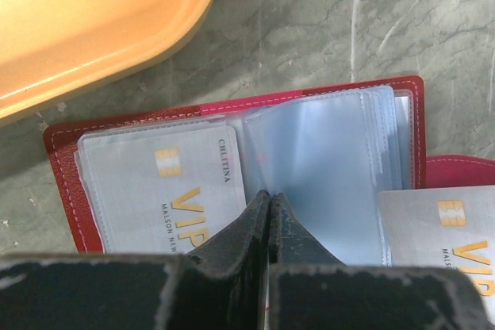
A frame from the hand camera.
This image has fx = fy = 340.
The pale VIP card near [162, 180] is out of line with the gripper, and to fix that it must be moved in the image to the right.
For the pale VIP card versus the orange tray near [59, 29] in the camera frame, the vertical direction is down.
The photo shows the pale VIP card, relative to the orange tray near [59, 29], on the right.
